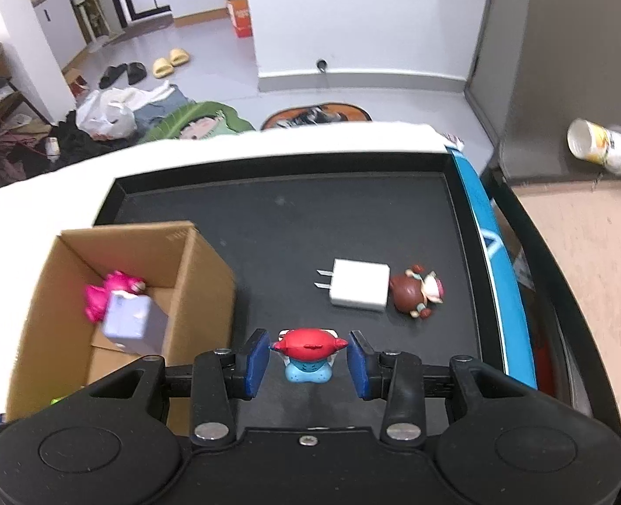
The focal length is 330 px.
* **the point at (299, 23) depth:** 1041 millimeters
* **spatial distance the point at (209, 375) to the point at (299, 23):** 1332 millimeters
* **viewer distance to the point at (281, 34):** 1089 millimeters
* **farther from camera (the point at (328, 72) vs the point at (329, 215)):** the point at (328, 72)
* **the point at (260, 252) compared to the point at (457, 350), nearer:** the point at (457, 350)
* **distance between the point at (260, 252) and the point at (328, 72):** 1162 millimeters
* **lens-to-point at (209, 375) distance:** 79 millimeters
